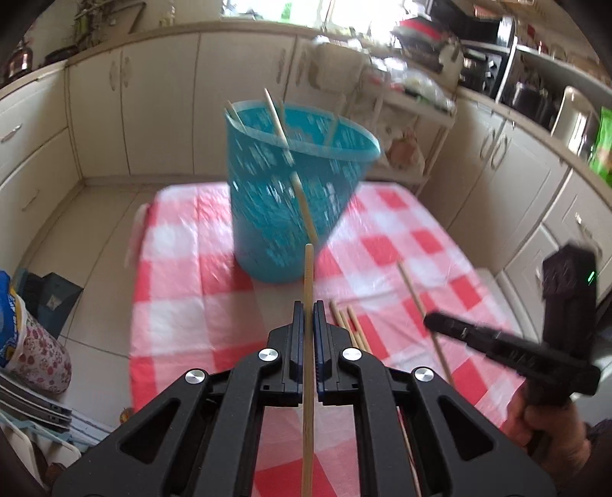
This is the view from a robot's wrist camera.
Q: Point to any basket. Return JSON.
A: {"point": [262, 213]}
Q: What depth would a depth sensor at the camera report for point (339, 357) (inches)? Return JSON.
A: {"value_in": 3.0}
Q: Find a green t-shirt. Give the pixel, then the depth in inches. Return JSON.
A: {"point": null, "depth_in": null}
